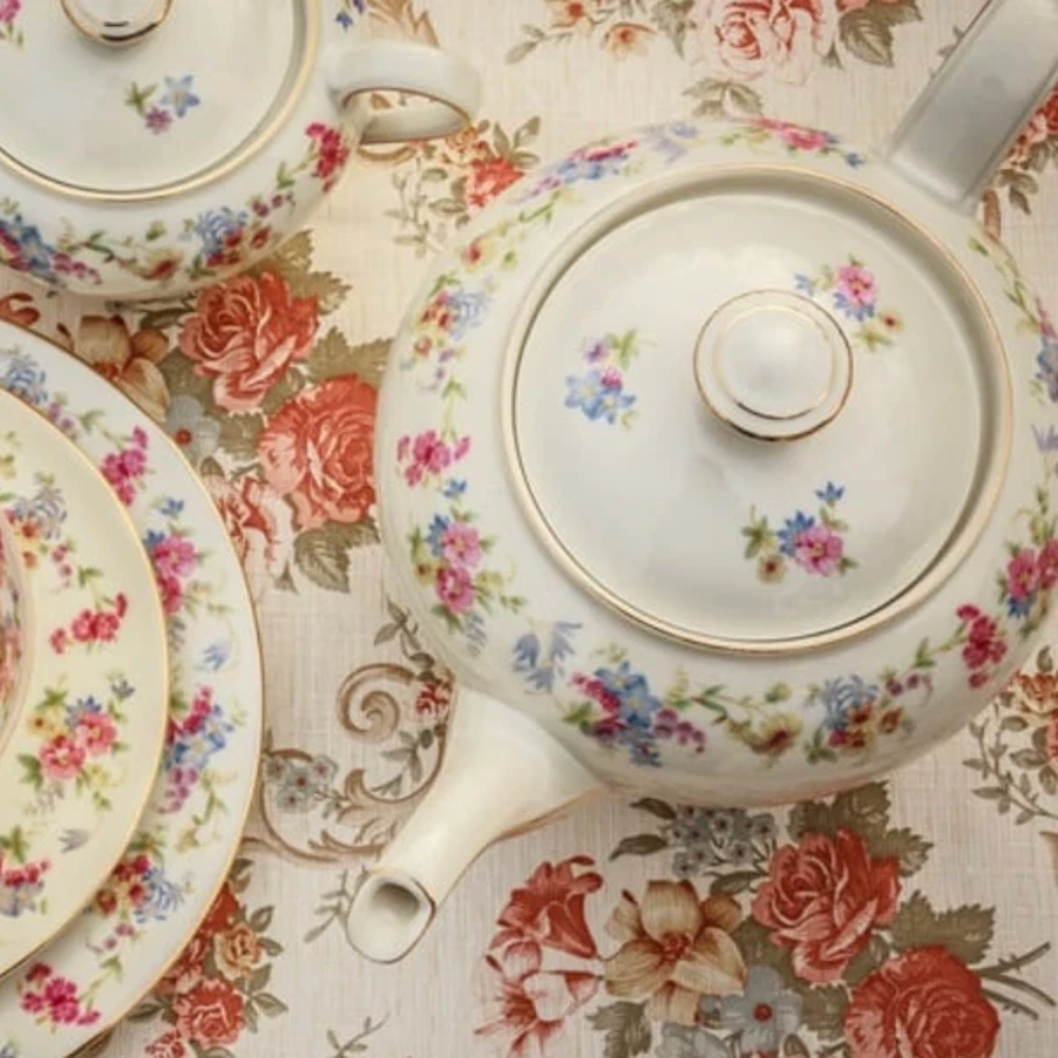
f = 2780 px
Would a ruler show the teapot lid at (759, 409) as wider than 70mm?
a: Yes
b: No
a
Estimate, in the real 3D scene, the distance from the teapot lid at (759, 409) to the teapot spout at (464, 819).
a: 107mm
b: 37mm
c: 182mm
d: 63mm
a
Give me the depth of the teapot spout at (464, 819).
a: 72mm
b: 292mm
c: 145mm
d: 589mm
d
